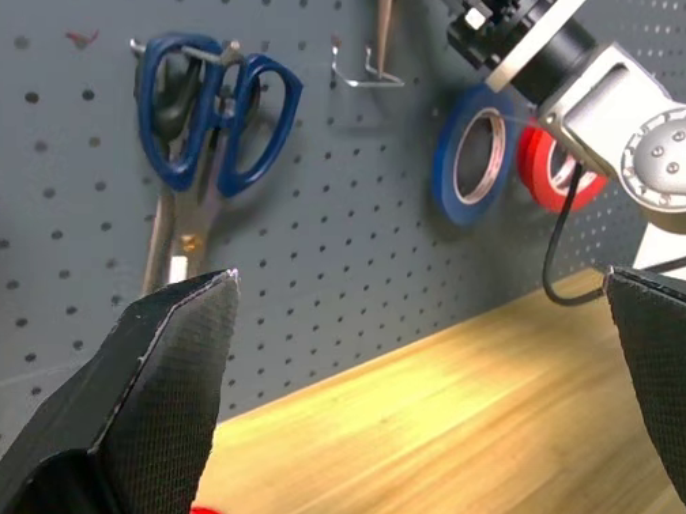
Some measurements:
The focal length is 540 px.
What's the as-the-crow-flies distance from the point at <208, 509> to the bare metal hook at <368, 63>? 31.7 cm.
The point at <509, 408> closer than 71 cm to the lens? Yes.
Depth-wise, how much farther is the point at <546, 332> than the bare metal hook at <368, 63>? 18.1 cm.
